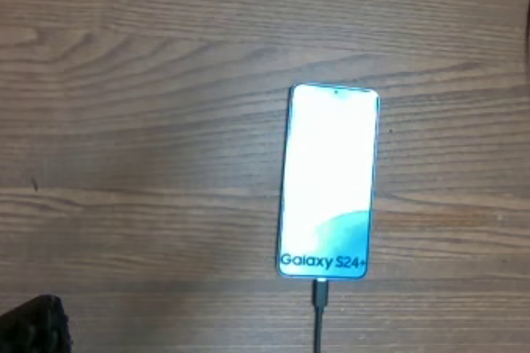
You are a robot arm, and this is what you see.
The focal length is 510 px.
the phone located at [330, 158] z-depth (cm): 41.9
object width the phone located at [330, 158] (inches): 2.9
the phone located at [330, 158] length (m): 0.156
